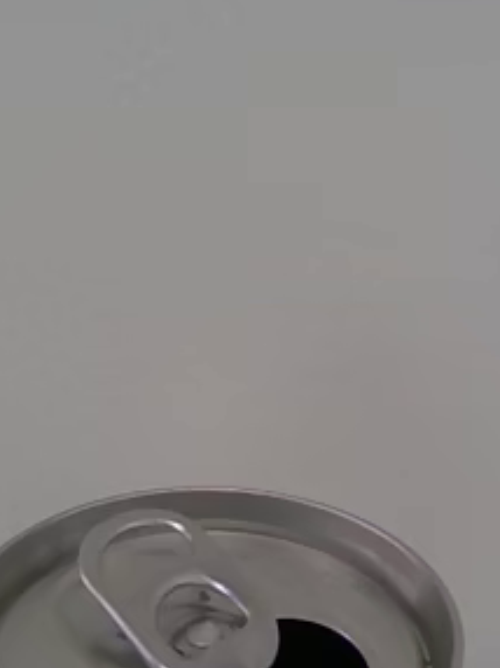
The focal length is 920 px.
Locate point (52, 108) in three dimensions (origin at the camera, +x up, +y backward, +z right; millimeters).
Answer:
(57, -236, -50)

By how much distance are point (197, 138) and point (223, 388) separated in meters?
0.06

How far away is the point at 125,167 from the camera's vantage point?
23.7 centimetres

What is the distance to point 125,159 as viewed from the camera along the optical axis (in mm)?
237

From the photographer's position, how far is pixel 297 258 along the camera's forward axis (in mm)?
238

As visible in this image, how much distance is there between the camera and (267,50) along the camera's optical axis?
0.764 ft

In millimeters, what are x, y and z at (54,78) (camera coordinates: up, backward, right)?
(64, -235, -49)

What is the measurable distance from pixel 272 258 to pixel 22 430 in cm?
8.1

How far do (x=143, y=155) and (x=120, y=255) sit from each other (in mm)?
26

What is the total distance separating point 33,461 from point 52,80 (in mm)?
99

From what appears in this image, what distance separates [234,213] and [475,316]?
0.07 metres

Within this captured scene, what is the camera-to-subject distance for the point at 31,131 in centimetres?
23.7

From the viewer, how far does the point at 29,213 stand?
239mm

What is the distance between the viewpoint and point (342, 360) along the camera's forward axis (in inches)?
9.47

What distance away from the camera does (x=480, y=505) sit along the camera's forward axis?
242 mm

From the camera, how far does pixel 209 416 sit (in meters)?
0.24

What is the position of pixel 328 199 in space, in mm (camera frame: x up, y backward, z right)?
(33, -237, 19)
